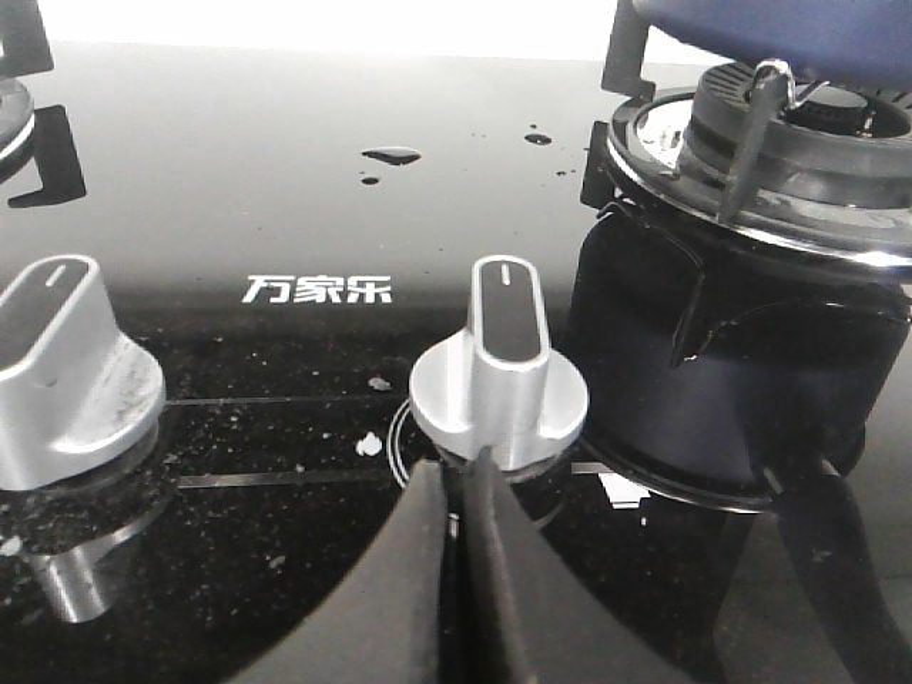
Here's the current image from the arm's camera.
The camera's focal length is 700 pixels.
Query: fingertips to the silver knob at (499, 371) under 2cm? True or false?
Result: false
